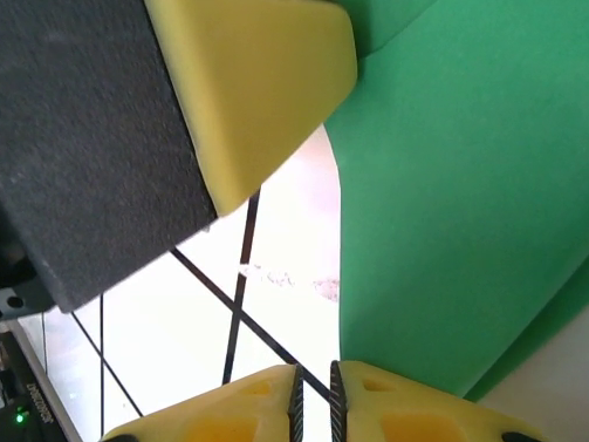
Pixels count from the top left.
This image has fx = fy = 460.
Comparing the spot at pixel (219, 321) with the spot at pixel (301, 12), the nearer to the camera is the spot at pixel (301, 12).
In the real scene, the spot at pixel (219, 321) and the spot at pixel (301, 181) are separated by 64 millimetres, point to point.
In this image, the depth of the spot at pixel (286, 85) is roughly 74 millimetres.
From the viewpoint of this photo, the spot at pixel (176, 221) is 74 millimetres away.
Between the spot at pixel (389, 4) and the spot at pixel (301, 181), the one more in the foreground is the spot at pixel (389, 4).
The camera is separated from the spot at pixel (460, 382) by 87 millimetres.
